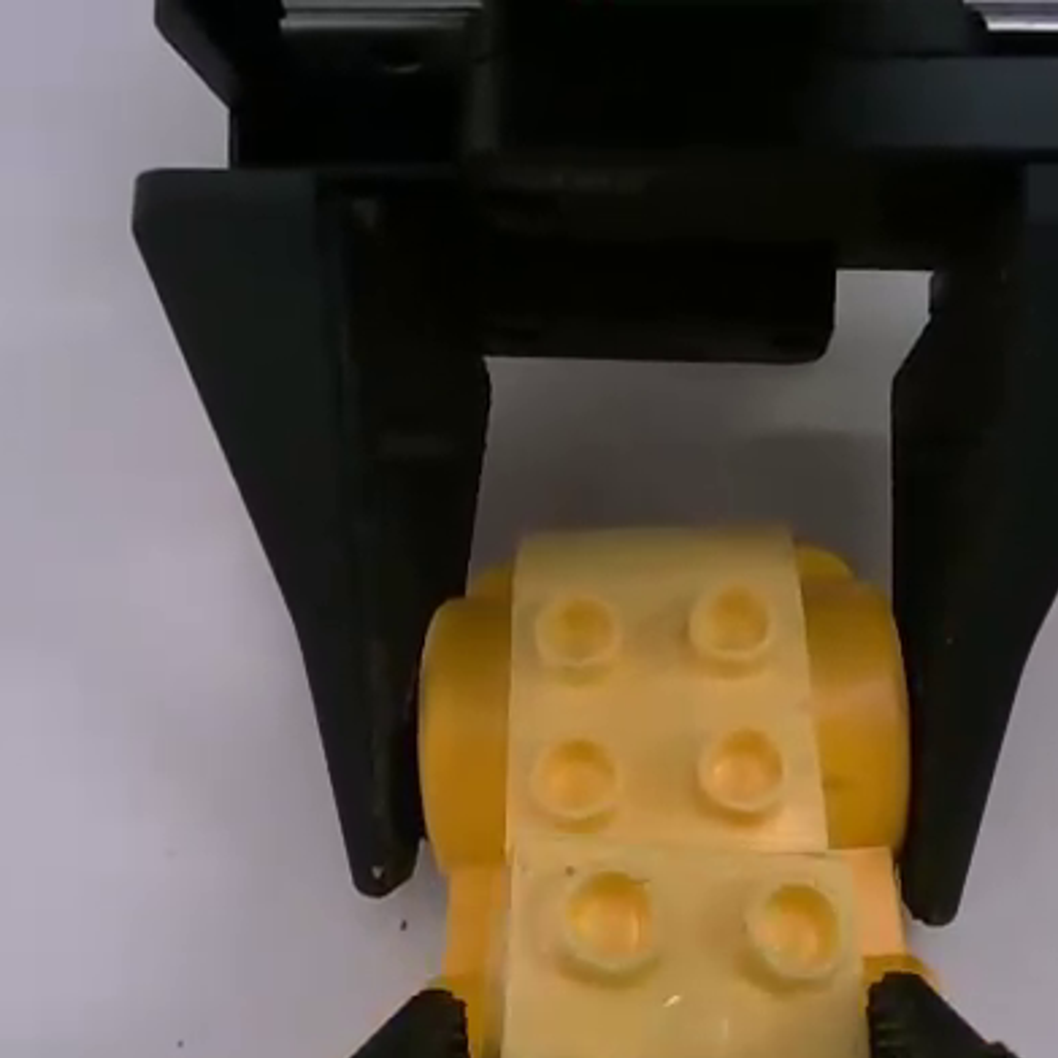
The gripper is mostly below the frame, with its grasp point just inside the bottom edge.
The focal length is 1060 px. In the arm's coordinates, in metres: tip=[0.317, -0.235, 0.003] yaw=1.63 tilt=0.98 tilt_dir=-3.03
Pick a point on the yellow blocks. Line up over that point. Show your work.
Yellow blocks: at (702, 1029)
Going straight down, the gripper lands at: (669, 1043)
Gap right in the image ≈ 0.003 m
Gap up in the image ≈ 0.001 m
Image right, in the arm's axes = (cos(yaw), sin(yaw)) = (cos(1.63), sin(1.63)) = (-0.059, 0.998)
Image up, in the arm's axes = (-sin(yaw), cos(yaw)) = (-0.998, -0.059)
Move = gap right × image right + gap up × image up = 0.003 × (-0.059, 0.998) + 0.001 × (-0.998, -0.059) = (-0.001, 0.003) m
New position = tip + move = (0.317, -0.235) + (-0.001, 0.003) = (0.316, -0.232) m
Length of the move = √((-0.001)² + 0.003²) = 0.003 m
Lined up already (within 0.02 m)? 0.003 < 0.02, so yes
